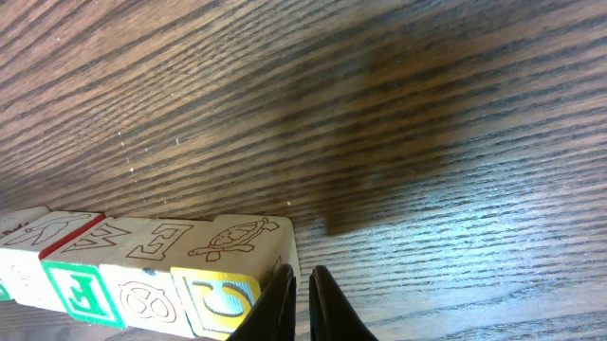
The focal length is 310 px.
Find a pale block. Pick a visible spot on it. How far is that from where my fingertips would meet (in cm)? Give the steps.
Where the fingertips would meet: at (300, 282), depth ≈ 9.5 cm
Pale block: at (70, 264), depth ≈ 10.6 cm
Forward = object depth − fingertip depth = 10.6 − 9.5 = 1.1 cm
Right of the fingertips ≈ -8.0 cm
Down from the fingertips ≈ -0.1 cm
Distance = √(forward² + right² + down²) = √(1.1² + (-8.0)² + (-0.1)²) = 8.1 cm
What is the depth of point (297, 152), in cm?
9.9
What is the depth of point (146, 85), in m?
0.104
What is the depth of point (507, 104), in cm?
7.7
